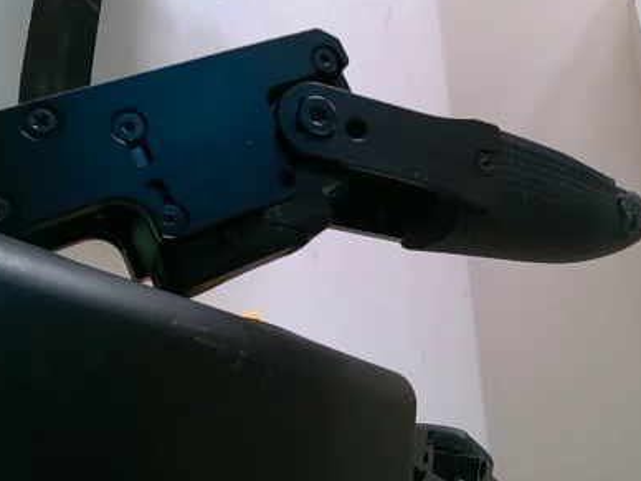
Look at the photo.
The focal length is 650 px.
distance camera the point at 423,311
Answer: 58.8 centimeters.
Would you say the point at 499,351 lies more than 200 centimeters from where the camera is?
Answer: No.
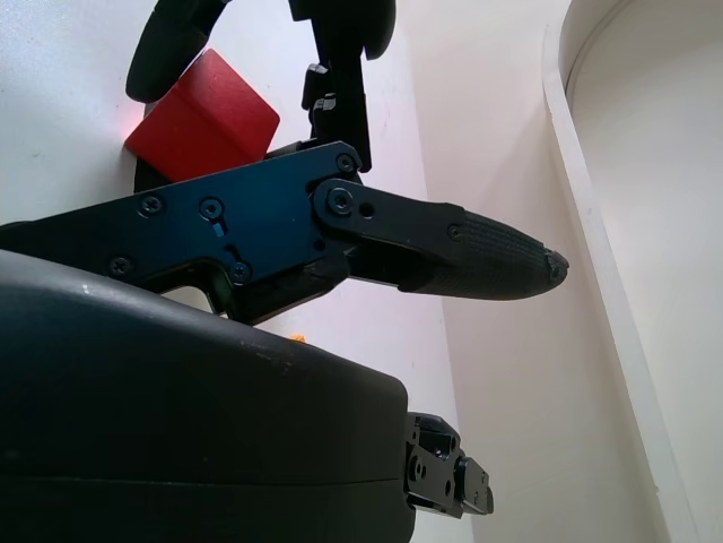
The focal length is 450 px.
distance camera the point at 572,484
Answer: 63.6 centimeters.
Would you say the point at 250,62 lies more than 20 centimeters from where the camera is?
Answer: Yes.
